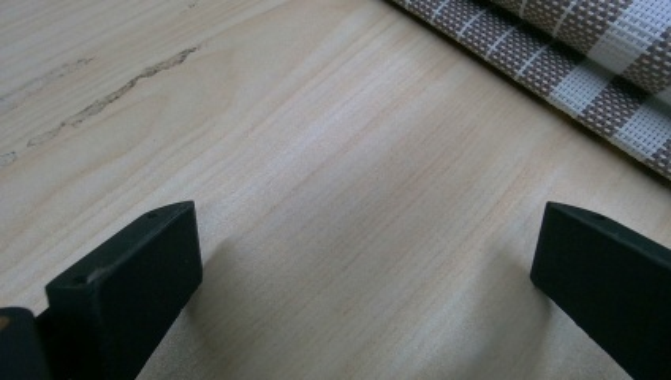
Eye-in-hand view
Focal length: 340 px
### Find the depth of the surface at [86, 105]. (in meters) Roughly is fine.
0.12 m.

### Estimate depth: the surface at [117, 108]. (in meters) Roughly is fine.
0.12 m.

### What's the range from the camera to the surface at [312, 219] (meters)? Roughly is fine.
0.10 m.

### dist the surface at [299, 105] to the surface at [652, 167] (meters)? Roughly is fine.
0.11 m.

### I want to know how far the surface at [200, 211] is from the camera. (in meters) Roughly is fine.
0.11 m.

### What's the distance to the surface at [372, 19] from the camera position (meters)? Roughly is fine.
0.14 m.

### What's the depth of the surface at [652, 167] in this frame (meters)? Roughly is fine.
0.11 m.

